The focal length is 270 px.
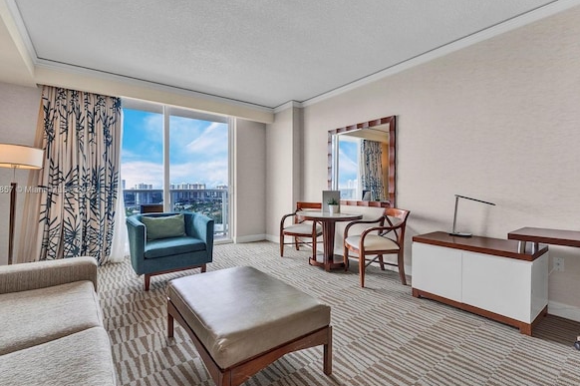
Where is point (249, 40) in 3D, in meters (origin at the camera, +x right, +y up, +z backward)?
(-0.44, 1.65, -2.89)

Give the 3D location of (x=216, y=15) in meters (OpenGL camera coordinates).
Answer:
(-0.68, 1.64, -2.46)

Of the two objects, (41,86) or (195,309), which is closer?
(195,309)

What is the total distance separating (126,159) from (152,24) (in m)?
2.39

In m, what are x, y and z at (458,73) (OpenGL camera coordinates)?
(1.85, 1.31, -2.96)

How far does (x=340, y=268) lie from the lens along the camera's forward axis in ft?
12.2

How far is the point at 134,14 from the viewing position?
2431mm

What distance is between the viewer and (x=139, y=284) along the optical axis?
3086 mm

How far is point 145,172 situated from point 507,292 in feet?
15.9

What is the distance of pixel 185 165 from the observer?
192 inches

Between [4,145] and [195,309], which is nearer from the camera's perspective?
[195,309]

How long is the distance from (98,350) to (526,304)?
9.00 ft

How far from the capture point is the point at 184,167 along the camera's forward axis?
4.85 m

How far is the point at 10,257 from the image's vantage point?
9.26 ft

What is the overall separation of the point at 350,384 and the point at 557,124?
2721mm

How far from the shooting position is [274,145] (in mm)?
5460

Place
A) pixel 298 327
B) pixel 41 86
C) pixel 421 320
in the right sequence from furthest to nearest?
pixel 41 86, pixel 421 320, pixel 298 327

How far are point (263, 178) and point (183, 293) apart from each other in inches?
162

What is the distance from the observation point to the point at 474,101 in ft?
9.32

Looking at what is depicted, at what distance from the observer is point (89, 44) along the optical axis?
2.93 meters

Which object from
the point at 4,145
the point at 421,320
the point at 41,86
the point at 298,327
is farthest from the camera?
the point at 41,86

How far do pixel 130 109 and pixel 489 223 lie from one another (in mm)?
5121
